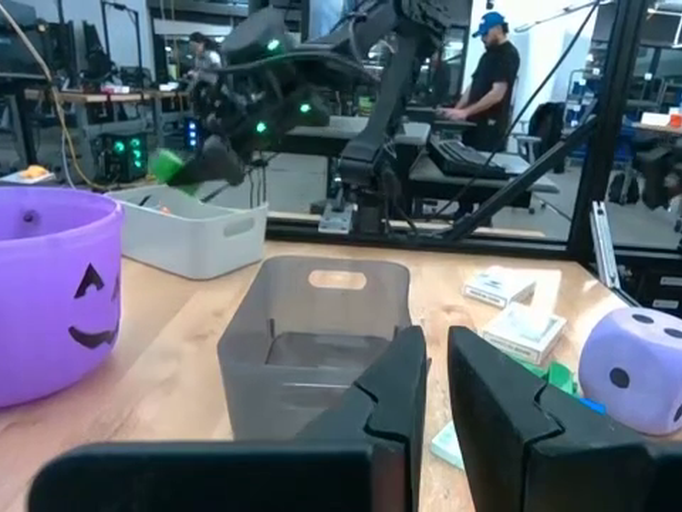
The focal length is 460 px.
In this photo, of point [665, 26] and point [328, 47], the more distant one is point [665, 26].
Point [662, 60] is at a depth of 4.14 m.
Along the camera's viewing axis, point [309, 245] is 0.75 m out.
As for point [73, 97] and point [439, 256], the farther away is point [73, 97].
The scene depth at point [100, 24] is 4.34 m.
Going straight from point [665, 26] to point [328, 47] covers 4.96 m.
